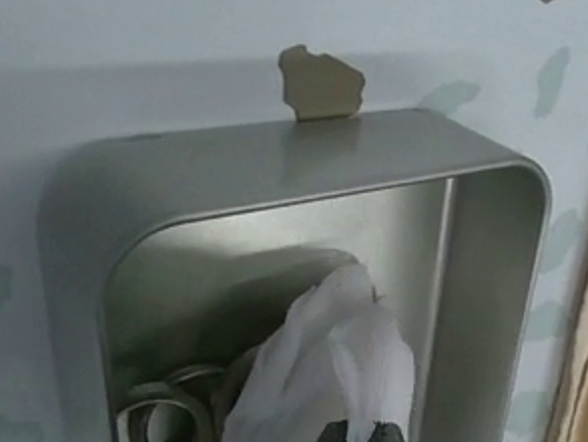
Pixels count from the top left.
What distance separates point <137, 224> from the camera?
11.1cm
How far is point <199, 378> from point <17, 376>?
3.4cm
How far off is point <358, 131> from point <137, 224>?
5.0cm
